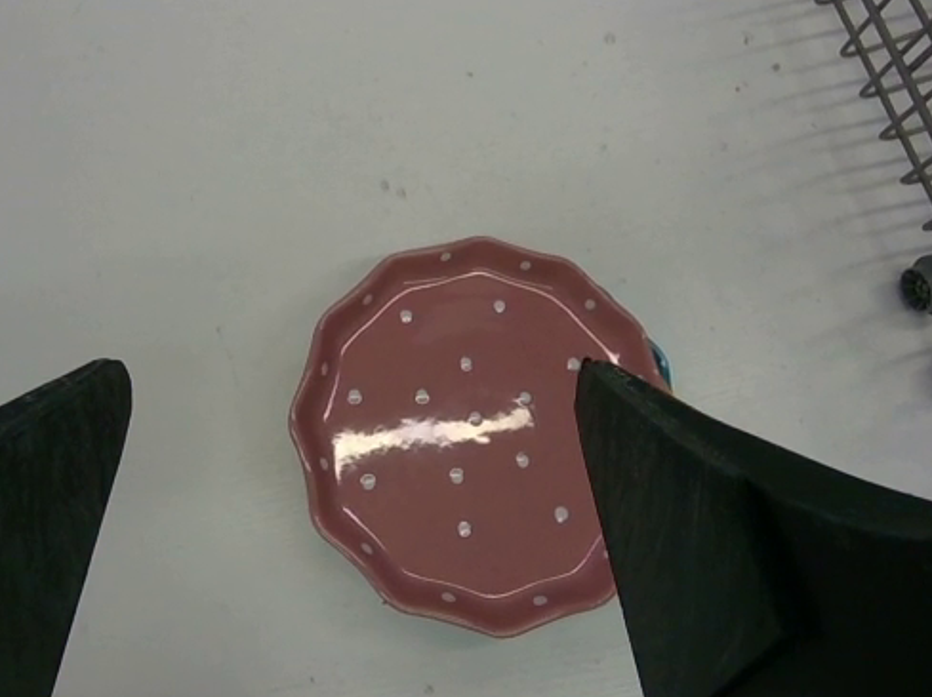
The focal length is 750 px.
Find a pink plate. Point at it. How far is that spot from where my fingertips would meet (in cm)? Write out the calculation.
Where the fingertips would meet: pixel (349, 375), depth ≈ 14.9 cm
Pink plate: pixel (431, 418), depth ≈ 37.3 cm
Forward = object depth - fingertip depth = 37.3 - 14.9 = 22.4 cm
Right of the fingertips ≈ 3.2 cm
Down from the fingertips ≈ 4.6 cm
Distance = √(forward² + right² + down²) = √(22.4² + 3.2² + 4.6²) = 23.1 cm
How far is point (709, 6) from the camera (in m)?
0.49
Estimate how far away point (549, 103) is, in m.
0.48
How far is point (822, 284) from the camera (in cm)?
42.9
